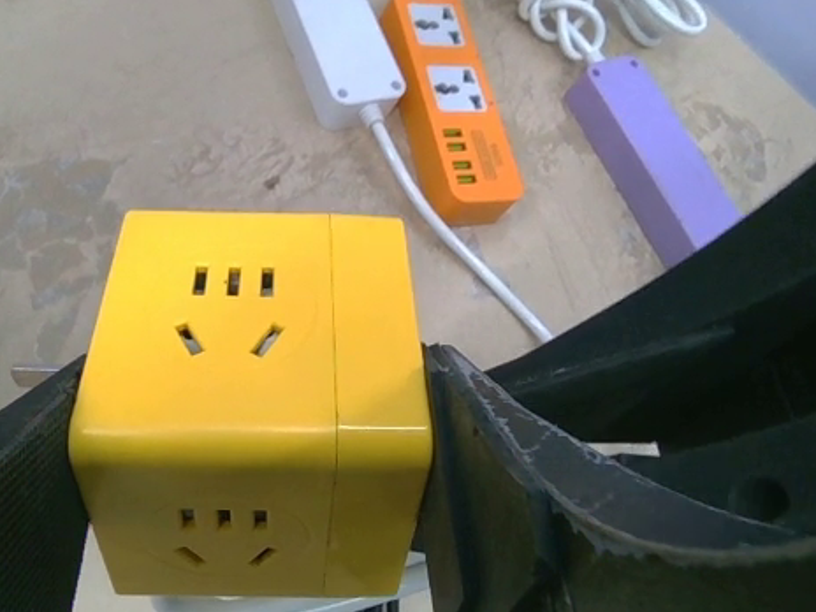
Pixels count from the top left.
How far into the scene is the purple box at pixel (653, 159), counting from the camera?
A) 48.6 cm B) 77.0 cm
A) 48.6 cm
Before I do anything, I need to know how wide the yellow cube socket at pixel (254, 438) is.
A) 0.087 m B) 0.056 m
B) 0.056 m
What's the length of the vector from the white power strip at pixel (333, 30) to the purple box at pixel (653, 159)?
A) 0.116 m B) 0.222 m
B) 0.222 m
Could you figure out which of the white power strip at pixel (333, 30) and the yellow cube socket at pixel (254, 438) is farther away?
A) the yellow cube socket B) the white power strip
B) the white power strip
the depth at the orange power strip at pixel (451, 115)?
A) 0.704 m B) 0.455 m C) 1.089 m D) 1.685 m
B) 0.455 m
